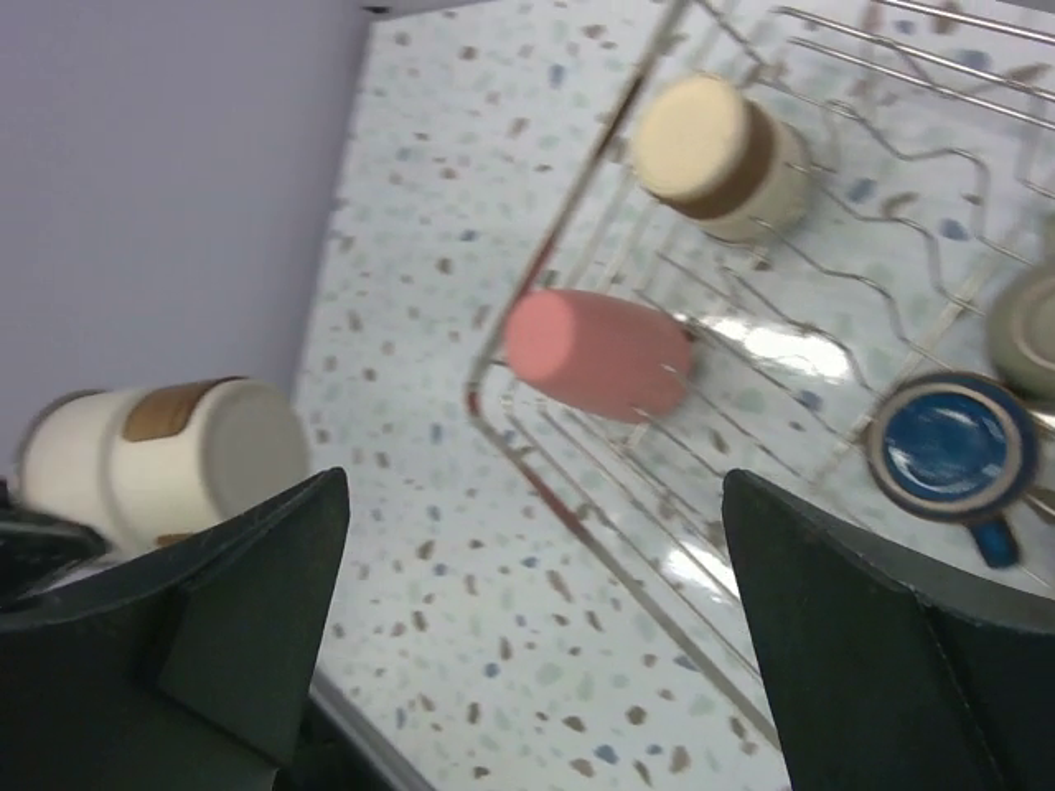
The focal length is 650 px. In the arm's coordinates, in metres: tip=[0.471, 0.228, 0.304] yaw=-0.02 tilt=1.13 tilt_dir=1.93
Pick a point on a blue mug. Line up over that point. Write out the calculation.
Blue mug: at (950, 444)
Where the gripper would land: (849, 484)
Gap right in the image ≈ 0.063 m
Gap up in the image ≈ 0.015 m
Image right, in the arm's axes = (cos(yaw), sin(yaw)) = (cos(-0.02), sin(-0.02)) = (1.000, -0.020)
Image up, in the arm's axes = (-sin(yaw), cos(yaw)) = (0.020, 1.000)
Move = gap right × image right + gap up × image up = 0.063 × (1.000, -0.020) + 0.015 × (0.020, 1.000) = (0.063, 0.014) m
New position = tip + move = (0.471, 0.228) + (0.063, 0.014) = (0.534, 0.242) m
Length of the move = √(0.063² + 0.014²) = 0.065 m
Lined up before the move (within 0.02 m)? 0.065 ≥ 0.02, so no
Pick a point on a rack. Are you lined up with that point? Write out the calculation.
Rack: at (932, 144)
Where the gripper would land: (849, 484)
Gap right in the image ≈ 0.055 m
Gap up in the image ≈ 0.188 m
Image right, in the arm's axes = (cos(yaw), sin(yaw)) = (cos(-0.02), sin(-0.02)) = (1.000, -0.020)
Image up, in the arm's axes = (-sin(yaw), cos(yaw)) = (0.020, 1.000)
Move = gap right × image right + gap up × image up = 0.055 × (1.000, -0.020) + 0.188 × (0.020, 1.000) = (0.059, 0.187) m
New position = tip + move = (0.471, 0.228) + (0.059, 0.187) = (0.530, 0.415) m
Length of the move = √(0.059² + 0.187²) = 0.196 m
Lined up (within 0.02 m)? 0.196 ≥ 0.02, so no
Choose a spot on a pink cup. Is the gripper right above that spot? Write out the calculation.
Pink cup: at (599, 353)
Where the gripper would land: (849, 484)
Gap right in the image ≈ -0.095 m
Gap up in the image ≈ 0.071 m
Image right, in the arm's axes = (cos(yaw), sin(yaw)) = (cos(-0.02), sin(-0.02)) = (1.000, -0.020)
Image up, in the arm's axes = (-sin(yaw), cos(yaw)) = (0.020, 1.000)
Move = gap right × image right + gap up × image up = -0.095 × (1.000, -0.020) + 0.071 × (0.020, 1.000) = (-0.094, 0.073) m
New position = tip + move = (0.471, 0.228) + (-0.094, 0.073) = (0.377, 0.301) m
Length of the move = √((-0.094)² + 0.073²) = 0.119 m
Lined up (within 0.02 m)? 0.119 ≥ 0.02, so no
